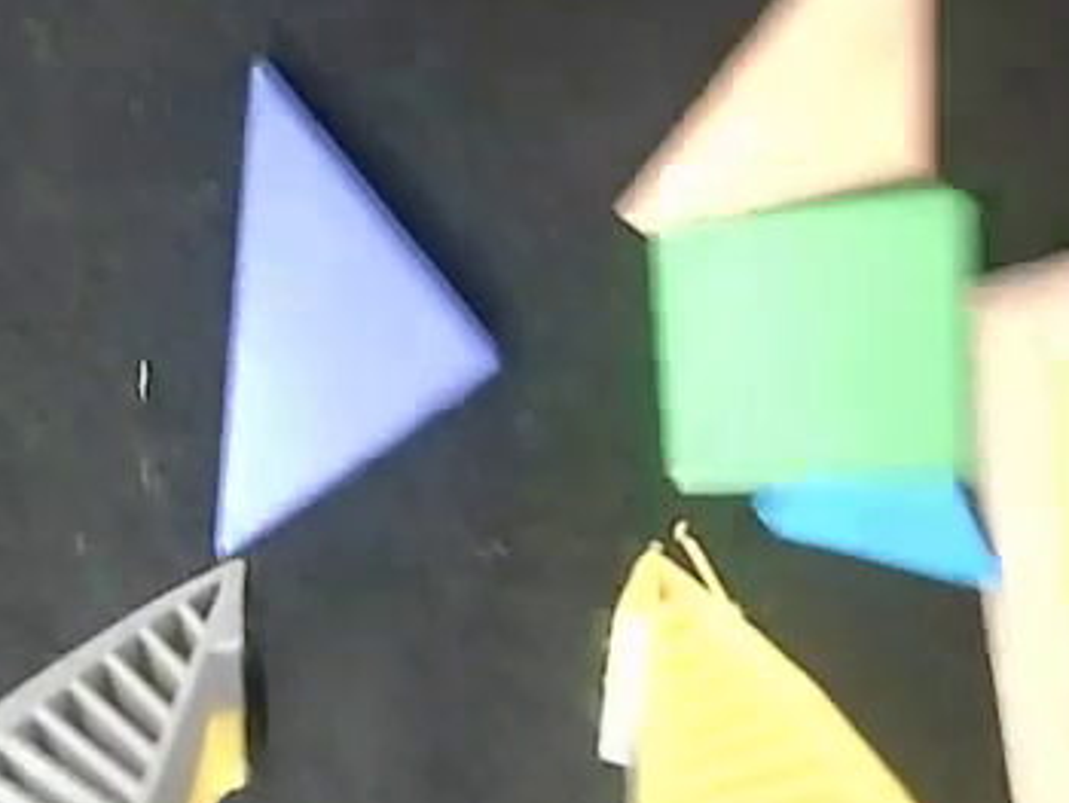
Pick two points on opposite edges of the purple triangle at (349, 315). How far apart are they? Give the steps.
Real size ≈ 3.3 cm
Edges: (229, 307), (482, 325)
Size in the image = √((482 − 229)² + (325 − 307)²) = 254 px
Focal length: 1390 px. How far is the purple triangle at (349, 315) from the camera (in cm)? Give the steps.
Distance from the camera = focal length × real size ÷ size in the image = 1390 × 3.3 ÷ 254 = 18.1 cm
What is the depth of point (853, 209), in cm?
16.7
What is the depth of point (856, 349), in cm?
17.2
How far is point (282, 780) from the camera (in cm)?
21.3
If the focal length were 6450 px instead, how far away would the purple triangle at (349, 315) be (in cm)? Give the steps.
Distance from the camera = focal length × real size ÷ size in the image = 6450 × 3.3 ÷ 254 = 83.8 cm
